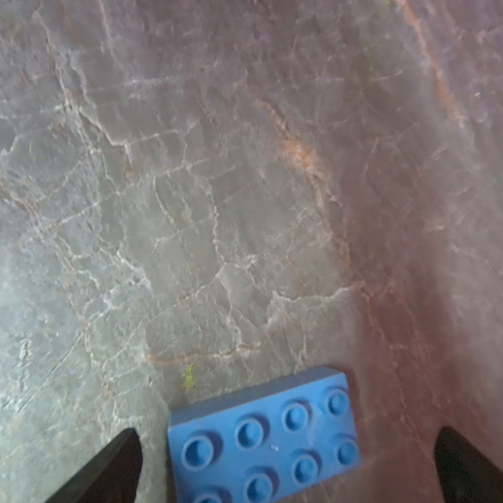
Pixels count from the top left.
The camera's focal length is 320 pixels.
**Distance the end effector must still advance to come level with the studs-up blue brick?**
0.7cm.

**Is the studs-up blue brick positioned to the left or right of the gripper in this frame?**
Left.

